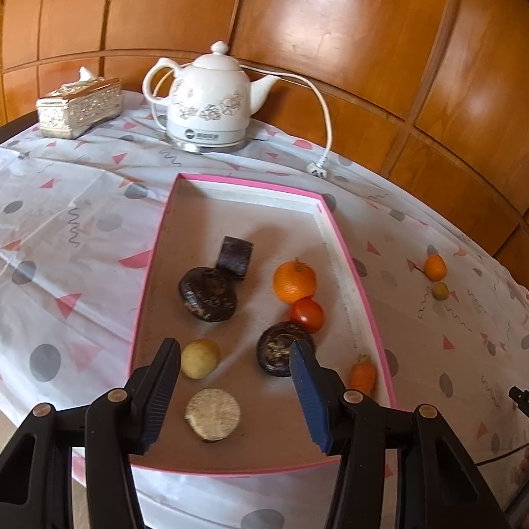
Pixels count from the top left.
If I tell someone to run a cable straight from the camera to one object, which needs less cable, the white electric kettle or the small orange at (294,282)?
The small orange.
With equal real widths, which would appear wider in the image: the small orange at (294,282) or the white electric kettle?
The small orange.
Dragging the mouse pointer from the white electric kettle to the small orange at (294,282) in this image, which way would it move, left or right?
Right.
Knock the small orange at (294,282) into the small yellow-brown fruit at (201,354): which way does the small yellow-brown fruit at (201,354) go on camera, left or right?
Left.
